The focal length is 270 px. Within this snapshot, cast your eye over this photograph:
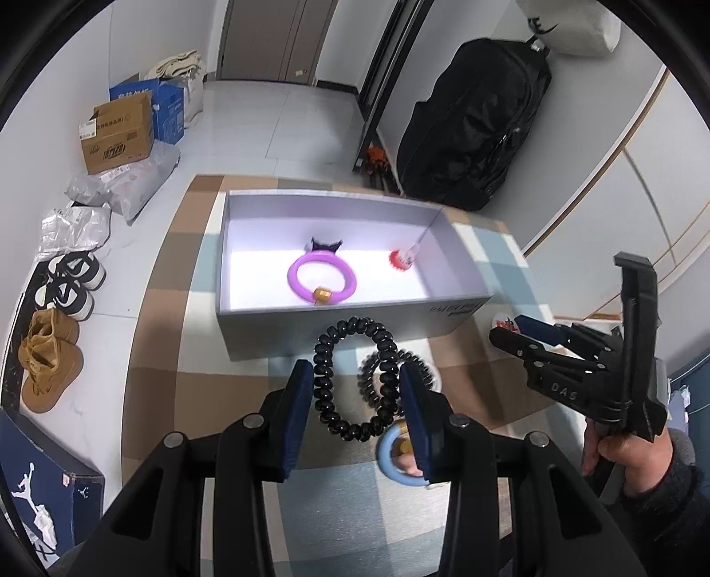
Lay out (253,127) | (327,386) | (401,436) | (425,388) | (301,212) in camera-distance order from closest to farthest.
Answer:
(425,388) → (327,386) → (401,436) → (301,212) → (253,127)

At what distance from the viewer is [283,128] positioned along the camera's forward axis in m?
1.188

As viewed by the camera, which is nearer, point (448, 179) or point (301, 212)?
point (301, 212)

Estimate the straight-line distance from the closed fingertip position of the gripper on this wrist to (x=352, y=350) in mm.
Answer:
68

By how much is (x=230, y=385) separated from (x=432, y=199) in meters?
0.523

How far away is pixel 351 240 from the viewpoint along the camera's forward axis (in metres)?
0.235

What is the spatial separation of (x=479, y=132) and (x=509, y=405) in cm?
44.2

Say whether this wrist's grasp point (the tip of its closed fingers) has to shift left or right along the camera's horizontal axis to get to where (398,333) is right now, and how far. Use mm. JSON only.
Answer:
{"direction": "right", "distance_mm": 32}

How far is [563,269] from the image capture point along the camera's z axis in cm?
51.0

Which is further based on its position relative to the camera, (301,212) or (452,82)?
(452,82)

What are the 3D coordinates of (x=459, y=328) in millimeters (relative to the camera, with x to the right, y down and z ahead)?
(96, 24, 239)

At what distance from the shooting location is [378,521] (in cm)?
13.3

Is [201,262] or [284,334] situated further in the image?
[201,262]

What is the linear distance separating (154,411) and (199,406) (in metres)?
0.033

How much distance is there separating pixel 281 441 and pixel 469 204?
55.3 centimetres

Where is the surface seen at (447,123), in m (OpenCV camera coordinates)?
(0.179, -0.344, 0.421)

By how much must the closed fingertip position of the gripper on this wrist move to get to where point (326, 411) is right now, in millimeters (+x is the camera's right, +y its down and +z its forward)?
(-12, 13, -16)

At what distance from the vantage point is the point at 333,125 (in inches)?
52.91

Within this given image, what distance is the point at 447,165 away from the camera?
466 millimetres

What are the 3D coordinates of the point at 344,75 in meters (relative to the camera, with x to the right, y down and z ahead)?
(-0.086, -1.903, 1.704)

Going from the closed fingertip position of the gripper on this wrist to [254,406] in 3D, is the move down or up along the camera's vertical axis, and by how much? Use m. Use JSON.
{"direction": "down", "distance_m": 0.031}

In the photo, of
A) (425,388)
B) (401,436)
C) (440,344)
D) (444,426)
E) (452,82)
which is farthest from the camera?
(452,82)

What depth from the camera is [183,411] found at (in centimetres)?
13.7

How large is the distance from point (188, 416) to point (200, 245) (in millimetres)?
140

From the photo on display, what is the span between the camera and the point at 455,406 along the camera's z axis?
19.4 cm

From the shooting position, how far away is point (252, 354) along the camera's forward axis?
16.5 centimetres

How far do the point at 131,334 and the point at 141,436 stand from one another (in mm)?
567
